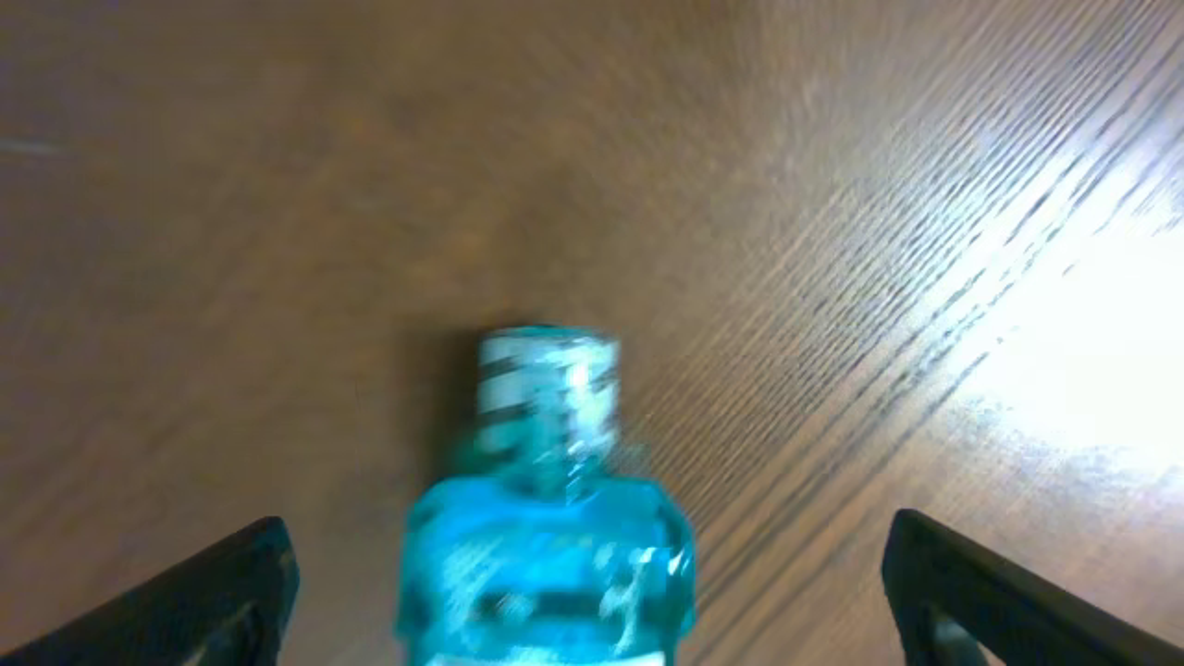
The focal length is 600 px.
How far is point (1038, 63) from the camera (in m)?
0.17
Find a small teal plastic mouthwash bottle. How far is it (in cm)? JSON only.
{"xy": [548, 548], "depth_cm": 13.8}
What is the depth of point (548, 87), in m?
0.16
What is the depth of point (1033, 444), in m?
0.18
